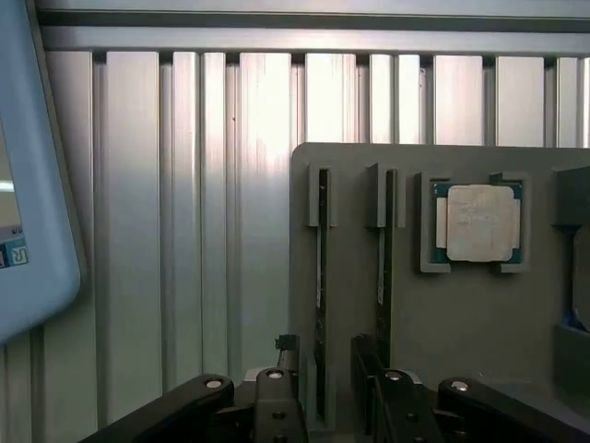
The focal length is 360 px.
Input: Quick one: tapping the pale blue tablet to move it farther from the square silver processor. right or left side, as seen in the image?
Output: right
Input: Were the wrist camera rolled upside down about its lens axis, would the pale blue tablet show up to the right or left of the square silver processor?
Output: right
